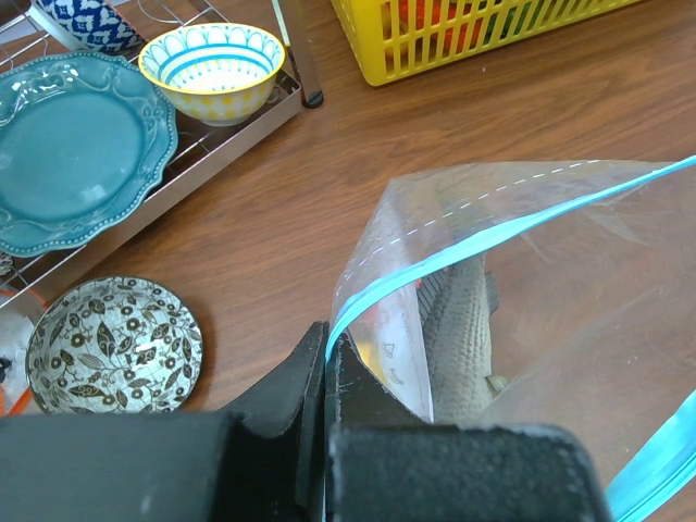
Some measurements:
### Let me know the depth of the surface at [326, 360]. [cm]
It's roughly 11.3 cm from the lens.

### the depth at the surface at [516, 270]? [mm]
Roughly 366 mm from the viewpoint.

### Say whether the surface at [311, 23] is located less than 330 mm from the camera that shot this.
no

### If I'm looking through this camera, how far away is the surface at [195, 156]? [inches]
Its depth is about 15.7 in.

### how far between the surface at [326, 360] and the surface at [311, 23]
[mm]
Straight line: 468 mm.

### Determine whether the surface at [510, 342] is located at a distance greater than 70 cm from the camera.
no

